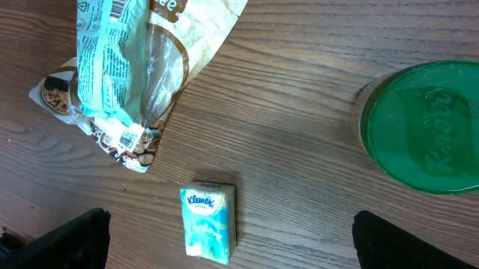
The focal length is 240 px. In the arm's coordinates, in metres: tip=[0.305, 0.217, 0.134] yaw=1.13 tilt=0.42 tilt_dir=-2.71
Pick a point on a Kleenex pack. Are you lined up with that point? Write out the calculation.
Kleenex pack: pixel (208, 223)
Where the gripper would land: (286, 147)
Gap right in the image ~ -0.069 m
Gap up in the image ~ -0.076 m
Image right, in the arm's axes = (cos(yaw), sin(yaw)) = (cos(1.13), sin(1.13)) = (0.427, 0.904)
Image up, in the arm's axes = (-sin(yaw), cos(yaw)) = (-0.904, 0.427)
Move = gap right * image right + gap up * image up = -0.069 * (0.427, 0.904) + (-0.076) * (-0.904, 0.427) = (0.039, -0.095) m
Goal = tip + move = (0.305, 0.217) + (0.039, -0.095) = (0.344, 0.122) m
Length of the move = sqrt(0.039**2 + (-0.095)**2) = 0.103 m
Lined up (within 0.02 m)? 0.103 >= 0.02, so no
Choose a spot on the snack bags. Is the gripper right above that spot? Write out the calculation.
Snack bags: pixel (128, 75)
Where the gripper would land: (286, 147)
Gap right in the image ~ -0.130 m
Gap up in the image ~ 0.066 m
Image right, in the arm's axes = (cos(yaw), sin(yaw)) = (cos(1.13), sin(1.13)) = (0.427, 0.904)
Image up, in the arm's axes = (-sin(yaw), cos(yaw)) = (-0.904, 0.427)
Move = gap right * image right + gap up * image up = -0.130 * (0.427, 0.904) + 0.066 * (-0.904, 0.427) = (-0.115, -0.089) m
Goal = tip + move = (0.305, 0.217) + (-0.115, -0.089) = (0.190, 0.128) m
Length of the move = sqrt((-0.115)**2 + (-0.089)**2) = 0.145 m
Lined up (within 0.02 m)? 0.145 >= 0.02, so no
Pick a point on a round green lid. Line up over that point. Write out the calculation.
Round green lid: pixel (423, 128)
Where the gripper would land: (286, 147)
Gap right in the image ~ 0.077 m
Gap up in the image ~ 0.034 m
Image right, in the arm's axes = (cos(yaw), sin(yaw)) = (cos(1.13), sin(1.13)) = (0.427, 0.904)
Image up, in the arm's axes = (-sin(yaw), cos(yaw)) = (-0.904, 0.427)
Move = gap right * image right + gap up * image up = 0.077 * (0.427, 0.904) + 0.034 * (-0.904, 0.427) = (0.002, 0.084) m
Goal = tip + move = (0.305, 0.217) + (0.002, 0.084) = (0.307, 0.301) m
Length of the move = sqrt(0.002**2 + 0.084**2) = 0.084 m
Already lined up (within 0.02 m)? 0.084 >= 0.02, so no
